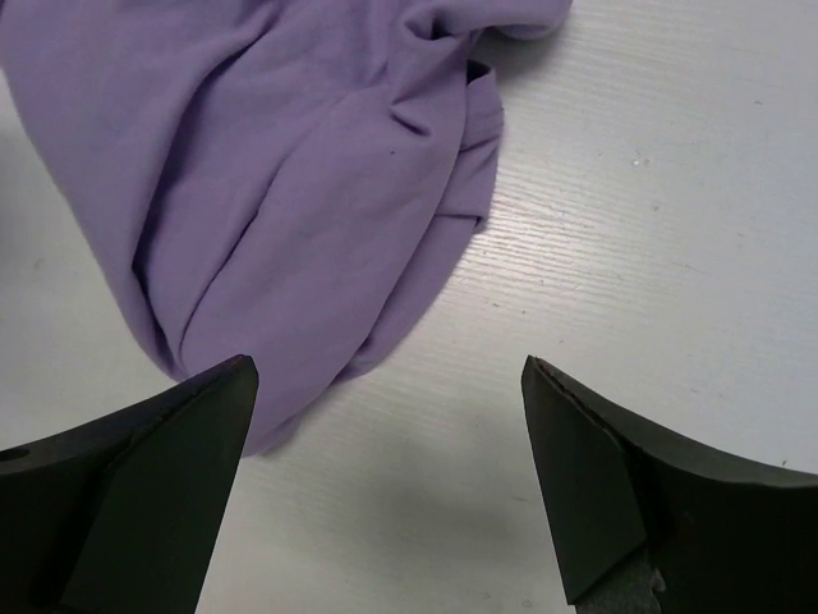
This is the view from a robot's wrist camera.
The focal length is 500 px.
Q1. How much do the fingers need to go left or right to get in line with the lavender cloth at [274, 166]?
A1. Left: 0.052 m.

